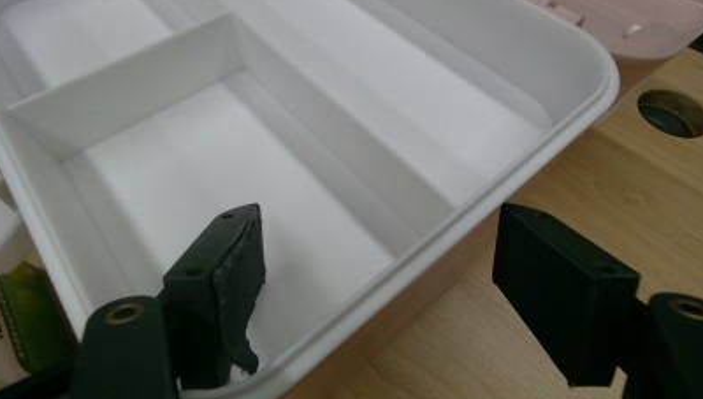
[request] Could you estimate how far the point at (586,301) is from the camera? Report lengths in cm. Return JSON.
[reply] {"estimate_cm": 6.7}
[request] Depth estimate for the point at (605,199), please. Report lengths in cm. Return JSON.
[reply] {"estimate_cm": 24.4}
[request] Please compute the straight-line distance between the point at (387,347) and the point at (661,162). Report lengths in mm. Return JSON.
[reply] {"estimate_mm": 226}
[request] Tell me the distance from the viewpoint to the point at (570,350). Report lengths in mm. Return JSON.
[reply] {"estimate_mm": 72}
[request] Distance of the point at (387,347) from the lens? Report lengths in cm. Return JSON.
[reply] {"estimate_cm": 19.4}
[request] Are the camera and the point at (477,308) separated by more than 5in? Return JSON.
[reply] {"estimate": true}
